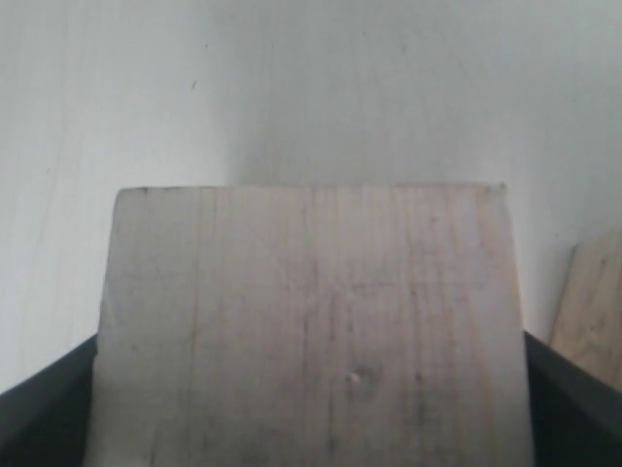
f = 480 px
Measured from the camera, the spot at pixel (173, 116) is 19 centimeters away.
The actual distance between the spot at pixel (173, 116) and the spot at pixel (281, 391) is close to 14 centimeters.
The difference in camera distance, the spot at pixel (17, 187) minus the spot at pixel (165, 211), is 11 centimeters.
Measured from the camera, the spot at pixel (612, 114) is 16 centimeters away.
Comparing the spot at pixel (281, 391) and the spot at pixel (559, 298), the more distant object is the spot at pixel (559, 298).
The depth at the spot at pixel (549, 19) is 17 centimeters.
